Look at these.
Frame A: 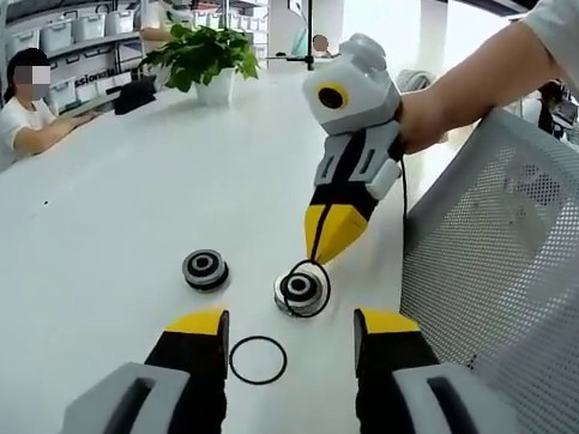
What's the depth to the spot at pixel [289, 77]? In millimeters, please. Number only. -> 1358
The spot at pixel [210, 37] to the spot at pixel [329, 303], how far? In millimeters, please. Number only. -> 812
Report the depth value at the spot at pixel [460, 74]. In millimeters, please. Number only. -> 202
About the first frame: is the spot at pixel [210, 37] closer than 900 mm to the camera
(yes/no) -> Yes.
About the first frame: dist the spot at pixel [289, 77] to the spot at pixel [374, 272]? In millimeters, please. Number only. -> 1427
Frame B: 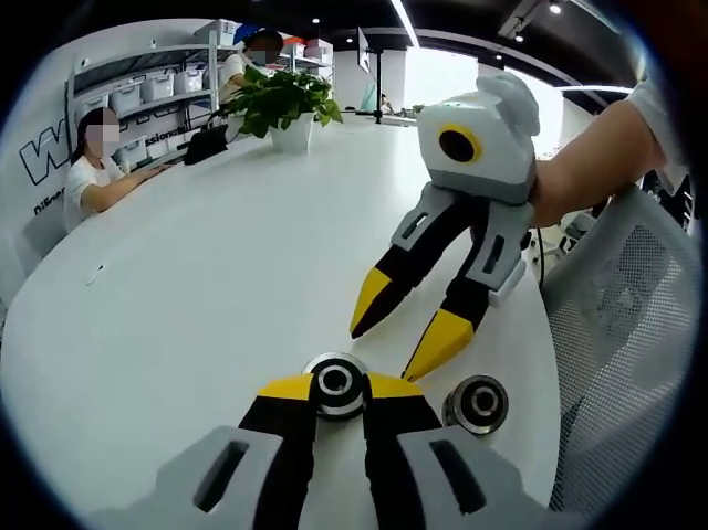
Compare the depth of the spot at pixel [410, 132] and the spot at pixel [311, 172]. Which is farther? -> spot at pixel [410, 132]
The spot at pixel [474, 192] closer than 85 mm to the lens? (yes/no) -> No.
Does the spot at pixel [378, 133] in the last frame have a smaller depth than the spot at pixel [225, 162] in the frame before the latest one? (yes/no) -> No.
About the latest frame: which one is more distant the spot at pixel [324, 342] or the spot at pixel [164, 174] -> spot at pixel [164, 174]
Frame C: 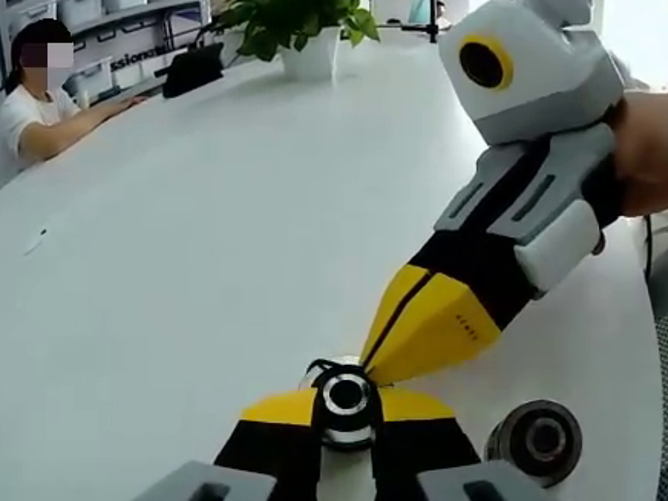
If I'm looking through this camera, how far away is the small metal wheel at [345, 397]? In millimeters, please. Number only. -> 126
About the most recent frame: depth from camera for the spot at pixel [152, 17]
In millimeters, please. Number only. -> 1817
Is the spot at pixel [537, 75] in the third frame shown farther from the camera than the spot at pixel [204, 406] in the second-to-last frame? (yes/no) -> No.
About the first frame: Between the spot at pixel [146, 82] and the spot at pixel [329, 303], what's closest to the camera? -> spot at pixel [329, 303]
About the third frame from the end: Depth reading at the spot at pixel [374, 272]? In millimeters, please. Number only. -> 246
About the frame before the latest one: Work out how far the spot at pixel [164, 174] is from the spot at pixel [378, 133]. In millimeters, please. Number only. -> 1002
